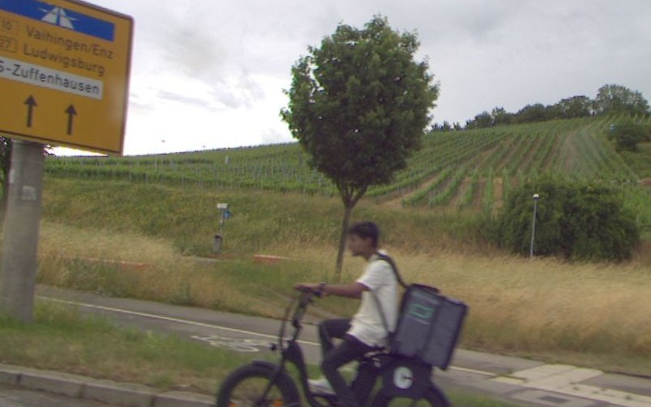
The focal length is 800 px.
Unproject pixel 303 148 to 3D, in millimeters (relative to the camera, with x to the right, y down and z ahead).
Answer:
(-434, -1161, 18185)

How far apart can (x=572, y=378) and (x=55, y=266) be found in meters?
12.3

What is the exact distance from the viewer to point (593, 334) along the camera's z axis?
12.0 m

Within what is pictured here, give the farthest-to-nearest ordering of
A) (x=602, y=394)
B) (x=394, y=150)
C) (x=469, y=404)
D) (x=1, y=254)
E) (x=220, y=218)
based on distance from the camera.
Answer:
(x=220, y=218), (x=1, y=254), (x=394, y=150), (x=602, y=394), (x=469, y=404)

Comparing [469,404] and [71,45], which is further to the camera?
[71,45]

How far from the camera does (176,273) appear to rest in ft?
54.6

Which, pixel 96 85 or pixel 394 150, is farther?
pixel 394 150

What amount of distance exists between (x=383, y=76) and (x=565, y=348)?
757 cm

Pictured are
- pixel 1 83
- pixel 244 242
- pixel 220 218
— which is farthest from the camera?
pixel 220 218

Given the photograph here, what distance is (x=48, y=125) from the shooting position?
10.5m

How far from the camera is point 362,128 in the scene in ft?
56.6

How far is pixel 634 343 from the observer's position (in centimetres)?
1191

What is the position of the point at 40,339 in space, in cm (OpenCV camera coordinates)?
(-285, 135, 851)

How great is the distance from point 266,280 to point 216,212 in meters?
28.1

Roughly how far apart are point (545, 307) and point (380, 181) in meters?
6.38

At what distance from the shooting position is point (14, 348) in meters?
7.87

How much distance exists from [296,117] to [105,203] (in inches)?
1662

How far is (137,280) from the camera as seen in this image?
16.4 metres

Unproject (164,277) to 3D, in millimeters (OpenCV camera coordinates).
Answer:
(-3343, 1552, 17576)

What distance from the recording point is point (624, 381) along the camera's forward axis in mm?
9707

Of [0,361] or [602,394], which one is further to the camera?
[602,394]

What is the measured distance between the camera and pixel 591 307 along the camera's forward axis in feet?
45.6

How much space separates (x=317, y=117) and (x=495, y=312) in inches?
253
